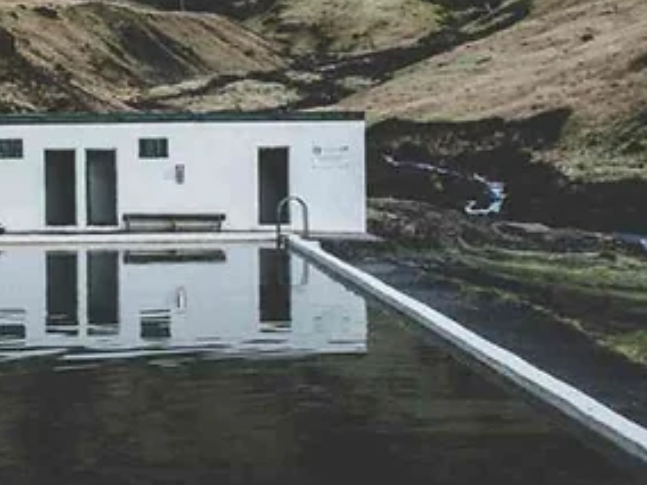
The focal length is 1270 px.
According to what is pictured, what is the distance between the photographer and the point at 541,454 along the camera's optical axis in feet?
40.7

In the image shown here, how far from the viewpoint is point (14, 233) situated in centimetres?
3797

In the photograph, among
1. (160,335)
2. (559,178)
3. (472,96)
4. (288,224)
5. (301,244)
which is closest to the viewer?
(160,335)

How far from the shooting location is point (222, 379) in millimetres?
15836

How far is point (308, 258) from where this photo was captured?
104 ft

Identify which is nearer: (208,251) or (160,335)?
(160,335)

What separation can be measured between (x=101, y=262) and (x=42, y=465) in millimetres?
19836

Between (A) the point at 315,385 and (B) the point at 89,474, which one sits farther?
(A) the point at 315,385

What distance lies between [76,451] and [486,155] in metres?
56.3

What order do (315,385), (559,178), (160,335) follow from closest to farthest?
1. (315,385)
2. (160,335)
3. (559,178)

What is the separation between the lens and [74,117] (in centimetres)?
3980

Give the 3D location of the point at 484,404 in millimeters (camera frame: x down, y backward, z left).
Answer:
(1792, -14664, -1756)

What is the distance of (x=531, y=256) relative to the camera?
3757cm

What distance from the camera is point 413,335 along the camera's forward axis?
19.7 meters

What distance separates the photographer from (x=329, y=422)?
13.5 m

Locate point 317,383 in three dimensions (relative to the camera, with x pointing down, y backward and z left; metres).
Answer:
(1.71, -15.65, 0.09)

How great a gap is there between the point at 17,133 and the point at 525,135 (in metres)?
34.5

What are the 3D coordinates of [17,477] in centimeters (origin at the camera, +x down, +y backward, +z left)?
(210, -1122, 273)

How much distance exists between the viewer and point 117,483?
434 inches

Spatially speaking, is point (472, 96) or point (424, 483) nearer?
point (424, 483)

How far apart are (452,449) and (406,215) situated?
32.3 m

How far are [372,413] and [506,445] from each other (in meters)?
1.78

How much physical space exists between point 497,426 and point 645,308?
13.4 metres
